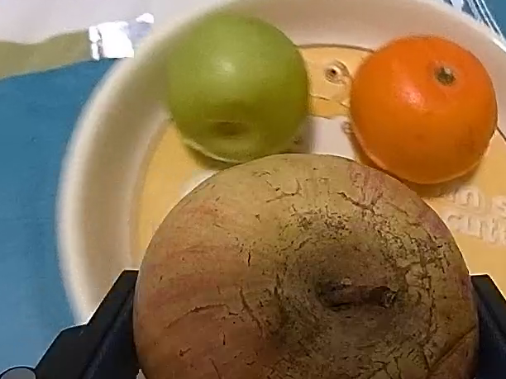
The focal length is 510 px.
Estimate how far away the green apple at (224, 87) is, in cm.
17.6
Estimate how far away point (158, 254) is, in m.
0.08
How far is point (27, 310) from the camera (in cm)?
16.1
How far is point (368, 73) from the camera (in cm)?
18.0
